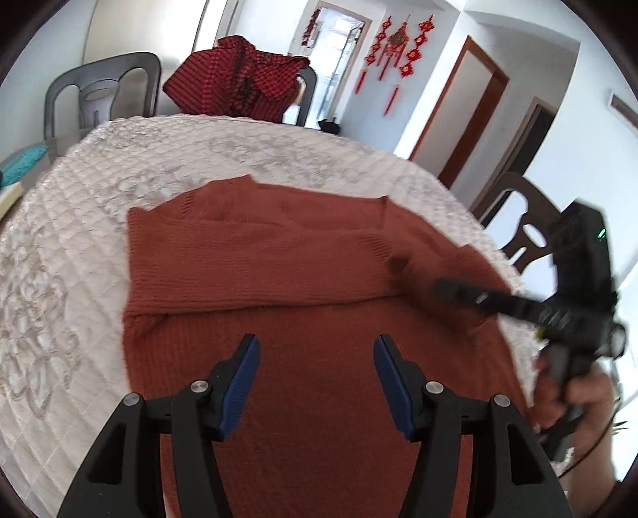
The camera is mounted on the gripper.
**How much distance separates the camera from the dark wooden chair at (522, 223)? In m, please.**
Estimated at 0.527 meters.

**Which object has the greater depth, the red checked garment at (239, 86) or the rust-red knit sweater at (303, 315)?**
The red checked garment is further away.

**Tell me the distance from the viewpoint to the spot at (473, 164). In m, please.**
Close to 2.423 meters.

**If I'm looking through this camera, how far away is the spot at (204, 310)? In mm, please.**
Around 138 millimeters.

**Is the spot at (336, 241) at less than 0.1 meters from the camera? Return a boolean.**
false

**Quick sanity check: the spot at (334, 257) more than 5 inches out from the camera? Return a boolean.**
true

